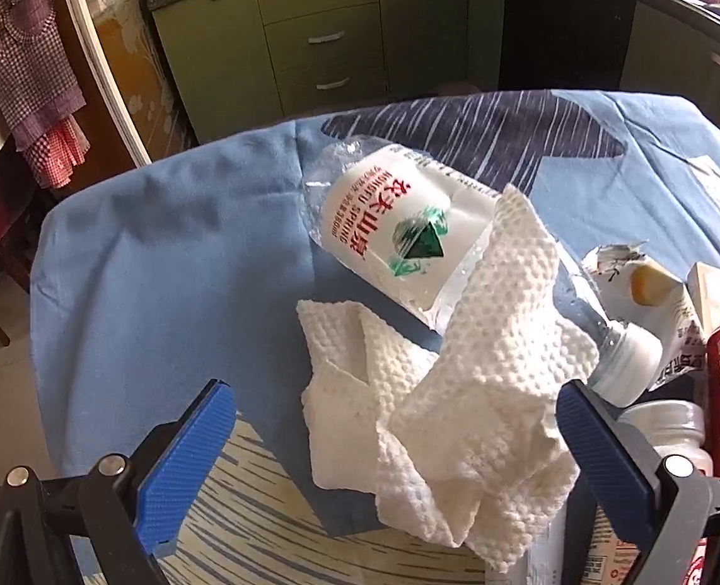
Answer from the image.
[request] Distance from the spot at pixel (614, 140) to the spot at pixel (385, 432)?
(A) 0.27 m
(B) 0.18 m
[reply] A
[request] Need depth of the spot at pixel (462, 283) from the camera.
(A) 0.14 m
(B) 0.10 m
[reply] A
[request] What's the distance between the spot at pixel (237, 14) and the spot at pixel (462, 283)?
(A) 2.16 m
(B) 1.05 m
(C) 1.50 m
[reply] C
[request] What's the depth of the spot at pixel (267, 437) in this frame?
(A) 0.16 m
(B) 0.28 m
[reply] A
[request] how far is the spot at pixel (650, 370) from the spot at pixel (267, 437) in real life
(A) 0.16 m
(B) 0.04 m
(C) 0.02 m
(D) 0.08 m
[reply] A
[request] Say the depth of the spot at pixel (614, 140).
(A) 0.34 m
(B) 0.23 m
(C) 0.16 m
[reply] B
[request] Find the depth of the spot at pixel (650, 370).
(A) 0.17 m
(B) 0.11 m
(C) 0.40 m
(D) 0.26 m
[reply] B
